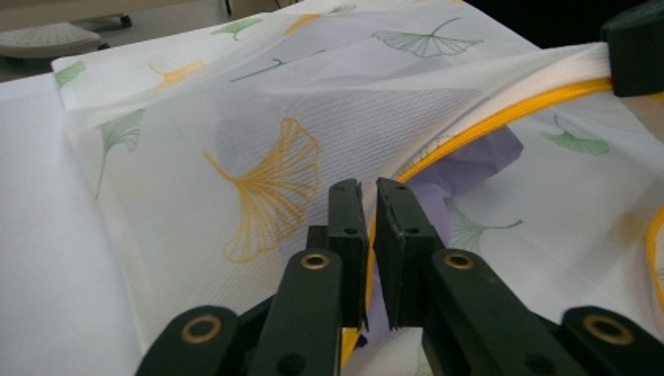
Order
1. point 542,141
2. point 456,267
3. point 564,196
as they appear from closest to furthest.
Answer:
point 456,267 < point 564,196 < point 542,141

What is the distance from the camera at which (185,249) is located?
0.189 metres

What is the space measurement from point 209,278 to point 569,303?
0.631 ft

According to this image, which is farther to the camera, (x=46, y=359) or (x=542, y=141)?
(x=542, y=141)

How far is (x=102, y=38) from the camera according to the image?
5.023 ft

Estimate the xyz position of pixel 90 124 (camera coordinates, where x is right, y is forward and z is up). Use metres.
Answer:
(-0.185, 0.259, 0.048)

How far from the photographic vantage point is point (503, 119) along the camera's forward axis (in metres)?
0.107

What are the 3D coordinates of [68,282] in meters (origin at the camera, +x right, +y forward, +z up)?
(-0.135, 0.173, -0.049)

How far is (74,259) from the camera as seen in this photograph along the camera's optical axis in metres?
0.182

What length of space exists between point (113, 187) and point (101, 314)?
8.7cm

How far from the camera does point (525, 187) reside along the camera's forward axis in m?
0.240

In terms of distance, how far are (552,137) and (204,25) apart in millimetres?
1814

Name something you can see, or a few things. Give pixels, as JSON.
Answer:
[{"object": "mesh bag", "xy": [259, 124]}]

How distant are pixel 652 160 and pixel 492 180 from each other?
5.73 inches

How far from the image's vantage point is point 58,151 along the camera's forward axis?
0.238 metres

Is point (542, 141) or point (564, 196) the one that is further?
point (542, 141)

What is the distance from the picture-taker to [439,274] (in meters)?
0.064

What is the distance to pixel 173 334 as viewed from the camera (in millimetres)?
54
